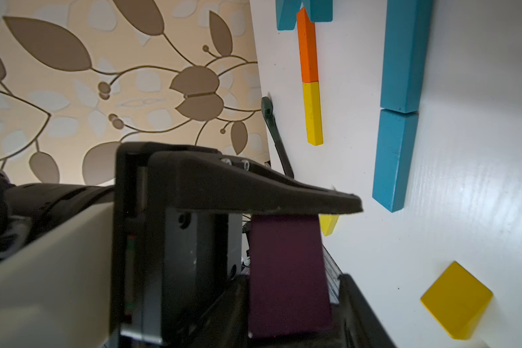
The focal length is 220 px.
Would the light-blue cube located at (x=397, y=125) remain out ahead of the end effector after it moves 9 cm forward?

yes

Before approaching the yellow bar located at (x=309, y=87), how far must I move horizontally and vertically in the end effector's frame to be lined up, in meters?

To center the yellow bar located at (x=309, y=87) on the tool axis, the gripper moves 0.023 m right and 0.038 m up.

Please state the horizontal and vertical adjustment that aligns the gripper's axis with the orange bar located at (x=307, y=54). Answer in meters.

To line the gripper up with the orange bar located at (x=307, y=54) in its own frame, it should move 0.019 m right and 0.076 m up.

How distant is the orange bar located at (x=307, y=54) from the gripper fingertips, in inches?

Around 10.6 in, I'd say.

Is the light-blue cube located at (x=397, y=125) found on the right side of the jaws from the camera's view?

yes

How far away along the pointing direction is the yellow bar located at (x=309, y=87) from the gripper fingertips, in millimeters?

255 mm ahead.

